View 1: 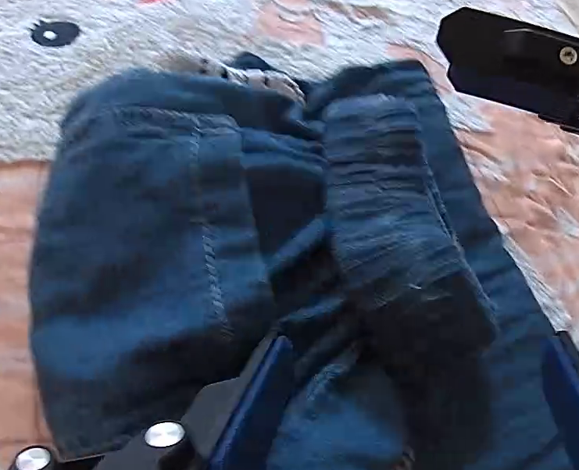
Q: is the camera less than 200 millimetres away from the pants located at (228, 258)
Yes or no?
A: Yes
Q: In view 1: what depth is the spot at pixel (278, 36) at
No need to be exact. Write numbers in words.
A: Two hundred eighty-three millimetres
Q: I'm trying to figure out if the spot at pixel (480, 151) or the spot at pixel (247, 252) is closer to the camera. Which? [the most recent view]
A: The spot at pixel (247, 252)
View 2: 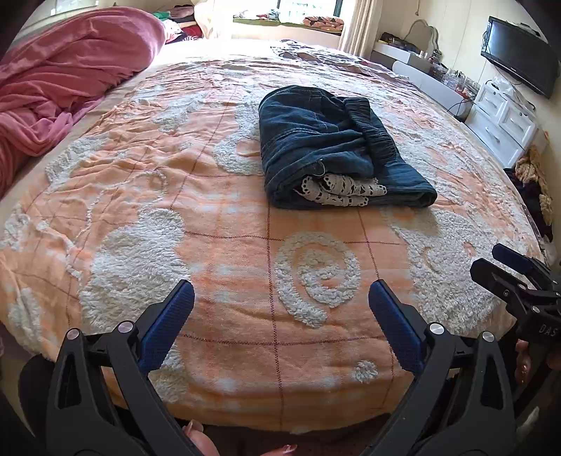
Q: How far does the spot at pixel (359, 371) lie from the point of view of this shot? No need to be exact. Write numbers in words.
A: One hundred nine millimetres
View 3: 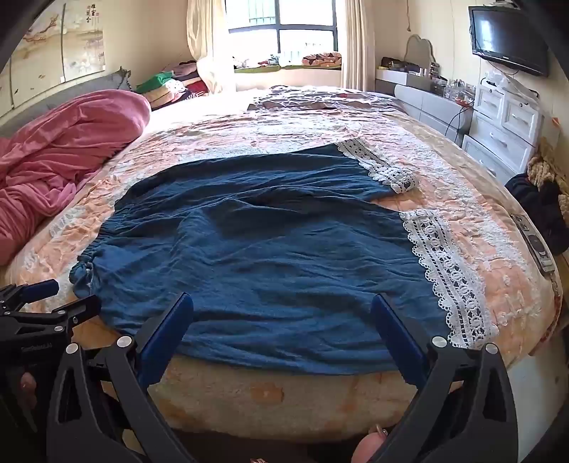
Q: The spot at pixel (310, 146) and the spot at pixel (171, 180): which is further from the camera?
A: The spot at pixel (310, 146)
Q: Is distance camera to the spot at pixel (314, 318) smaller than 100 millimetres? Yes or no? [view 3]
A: No
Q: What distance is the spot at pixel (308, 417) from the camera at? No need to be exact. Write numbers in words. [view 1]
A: One hundred sixteen millimetres
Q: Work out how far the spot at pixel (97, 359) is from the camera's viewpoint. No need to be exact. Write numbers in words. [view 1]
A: One hundred fifteen millimetres
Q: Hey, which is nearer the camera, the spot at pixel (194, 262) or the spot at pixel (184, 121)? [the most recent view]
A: The spot at pixel (194, 262)
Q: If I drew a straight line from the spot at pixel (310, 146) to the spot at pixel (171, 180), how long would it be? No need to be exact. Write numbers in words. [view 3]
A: Three hundred thirteen millimetres
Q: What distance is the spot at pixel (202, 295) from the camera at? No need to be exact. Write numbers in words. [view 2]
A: One hundred twenty-four millimetres
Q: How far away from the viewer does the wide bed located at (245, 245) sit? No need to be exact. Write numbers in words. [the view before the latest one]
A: One hundred fifty-two millimetres
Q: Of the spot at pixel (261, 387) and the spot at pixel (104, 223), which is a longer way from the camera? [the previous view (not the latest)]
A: The spot at pixel (104, 223)
